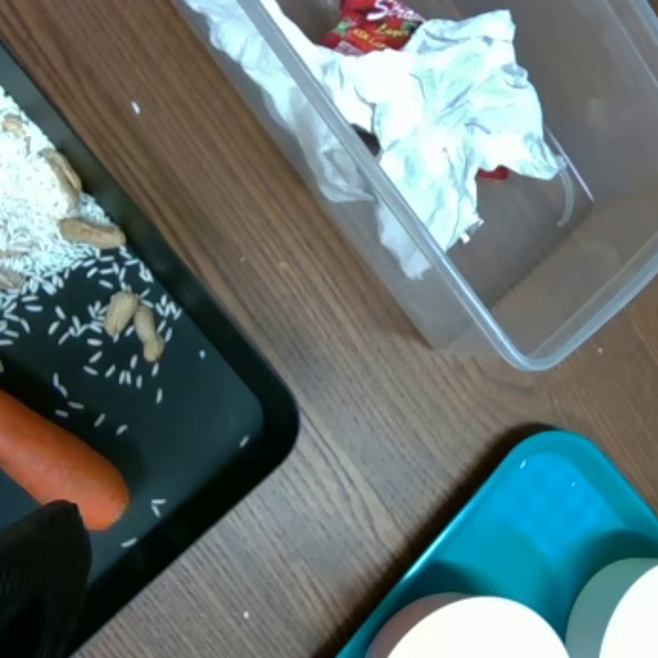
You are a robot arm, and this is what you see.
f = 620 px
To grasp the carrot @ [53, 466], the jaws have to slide left.
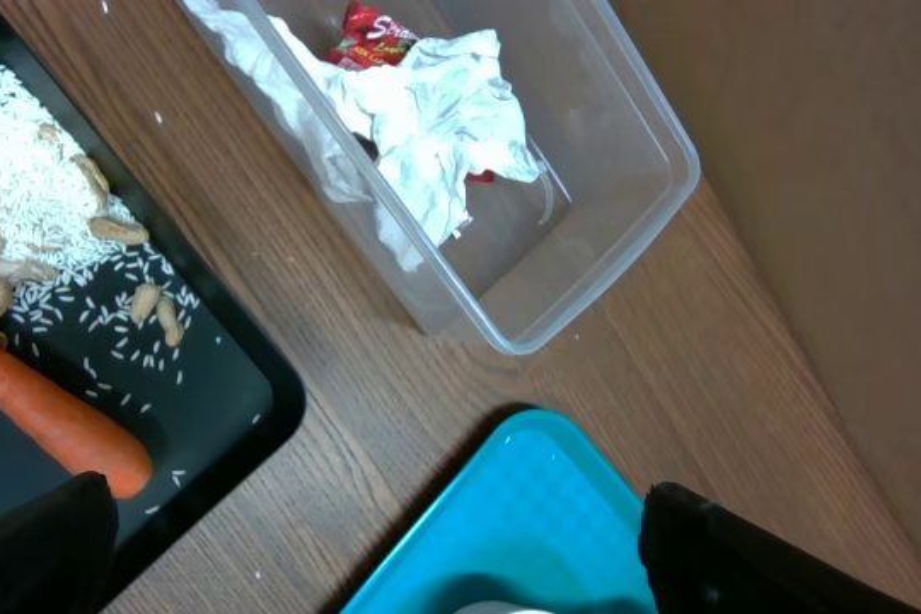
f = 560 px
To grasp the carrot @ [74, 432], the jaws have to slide left.
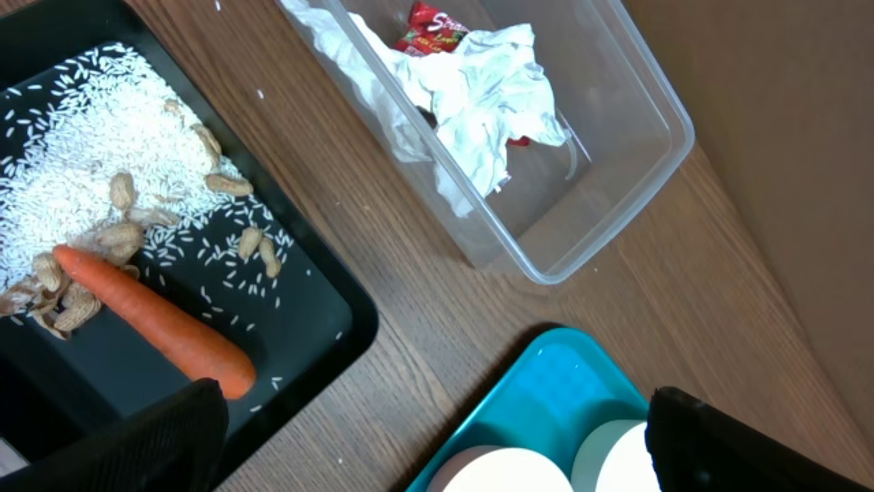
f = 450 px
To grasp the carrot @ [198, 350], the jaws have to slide left.
